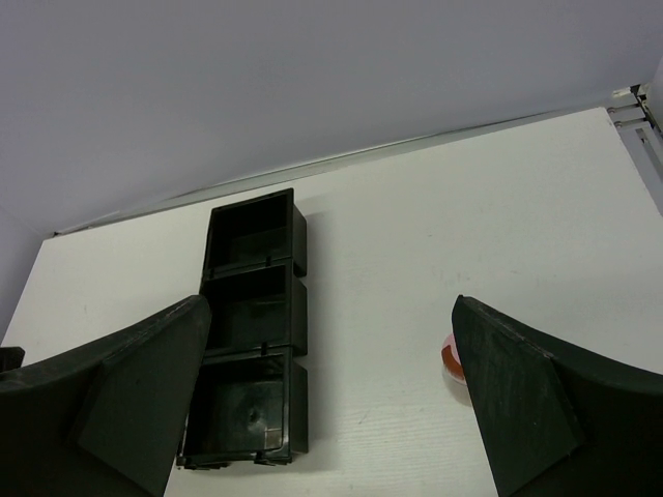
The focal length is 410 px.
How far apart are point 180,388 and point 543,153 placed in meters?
0.605

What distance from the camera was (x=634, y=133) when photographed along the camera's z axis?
564 mm

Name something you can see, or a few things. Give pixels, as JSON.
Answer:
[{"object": "pink-capped bottle", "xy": [451, 355]}]

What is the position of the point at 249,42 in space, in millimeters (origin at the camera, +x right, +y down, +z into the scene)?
(-106, -276, 548)

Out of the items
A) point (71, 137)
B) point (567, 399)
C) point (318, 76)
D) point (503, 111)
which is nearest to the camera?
point (567, 399)

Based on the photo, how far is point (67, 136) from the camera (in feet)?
2.276

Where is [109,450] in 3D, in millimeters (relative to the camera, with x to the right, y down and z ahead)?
(-46, 43, 84)

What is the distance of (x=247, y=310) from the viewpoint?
0.617 metres

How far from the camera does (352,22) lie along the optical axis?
0.521m

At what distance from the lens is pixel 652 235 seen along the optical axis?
0.476 metres

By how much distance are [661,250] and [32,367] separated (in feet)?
1.928

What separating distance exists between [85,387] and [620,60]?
720 mm

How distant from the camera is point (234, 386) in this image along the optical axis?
0.560m

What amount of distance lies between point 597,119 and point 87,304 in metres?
0.896

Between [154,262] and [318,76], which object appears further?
[154,262]

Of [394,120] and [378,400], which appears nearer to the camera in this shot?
[378,400]

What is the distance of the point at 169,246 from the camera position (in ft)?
2.463

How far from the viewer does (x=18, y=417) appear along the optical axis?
0.060 m
